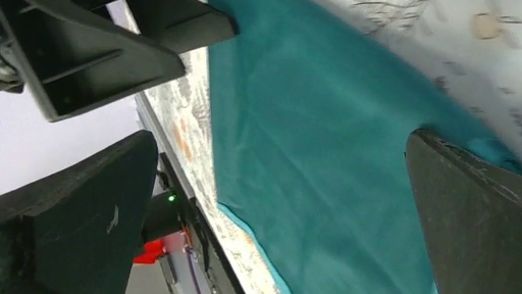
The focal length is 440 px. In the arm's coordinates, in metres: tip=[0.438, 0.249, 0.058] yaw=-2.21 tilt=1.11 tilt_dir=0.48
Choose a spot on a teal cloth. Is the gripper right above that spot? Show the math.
Teal cloth: pixel (322, 102)
Spot straight below the gripper: (393, 100)
Gap right in the image ≈ -0.050 m
Gap up in the image ≈ -0.026 m
Image right, in the arm's axes = (cos(yaw), sin(yaw)) = (cos(-2.21), sin(-2.21)) = (-0.597, -0.803)
Image up, in the arm's axes = (-sin(yaw), cos(yaw)) = (0.803, -0.597)
Move = gap right · image right + gap up · image up = -0.050 · (-0.597, -0.803) + (-0.026) · (0.803, -0.597) = (0.009, 0.056) m
Goal = tip + move = (0.438, 0.249) + (0.009, 0.056) = (0.447, 0.305) m
Distance to move = √(0.009² + 0.056²) = 0.057 m
Lined up (within 0.02 m)? 0.057 ≥ 0.02, so no
